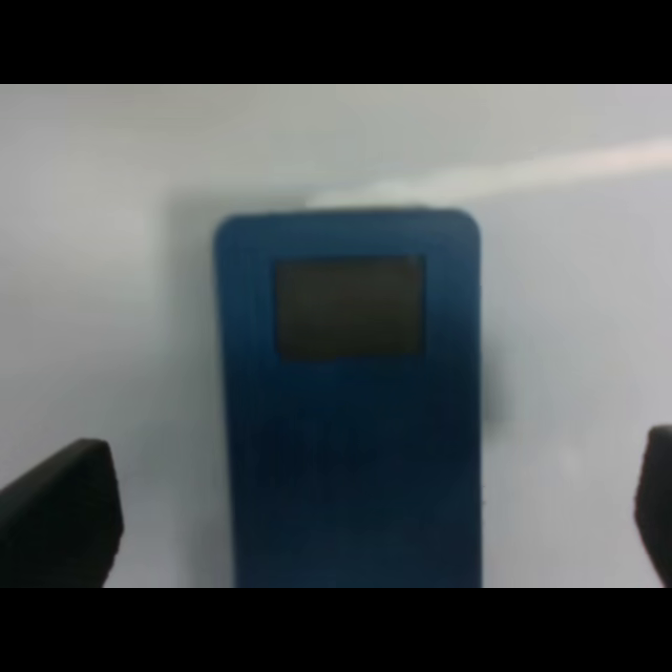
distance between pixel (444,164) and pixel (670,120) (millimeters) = 56
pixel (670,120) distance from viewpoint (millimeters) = 155
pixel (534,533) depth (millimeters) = 161
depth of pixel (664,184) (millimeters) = 156
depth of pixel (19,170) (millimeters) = 151
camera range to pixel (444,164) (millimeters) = 153
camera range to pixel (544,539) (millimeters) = 161
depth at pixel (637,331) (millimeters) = 158
